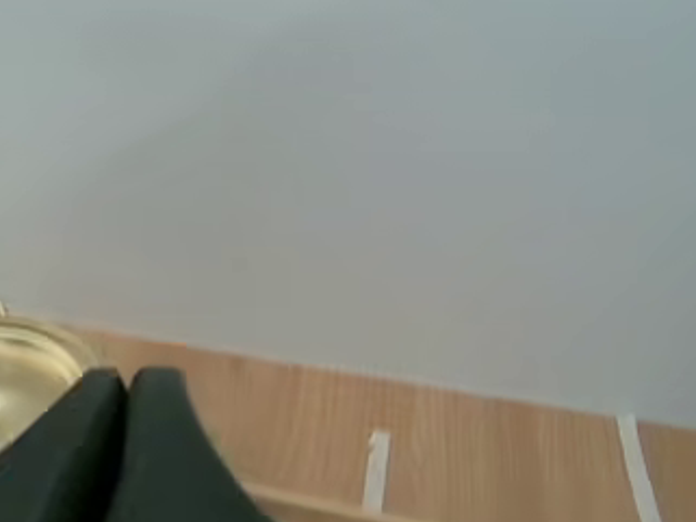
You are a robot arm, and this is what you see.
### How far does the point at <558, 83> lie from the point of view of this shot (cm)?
51.0

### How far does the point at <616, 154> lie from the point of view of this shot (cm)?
53.0

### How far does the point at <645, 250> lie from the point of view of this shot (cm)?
56.2

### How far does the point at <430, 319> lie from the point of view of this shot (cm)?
61.0

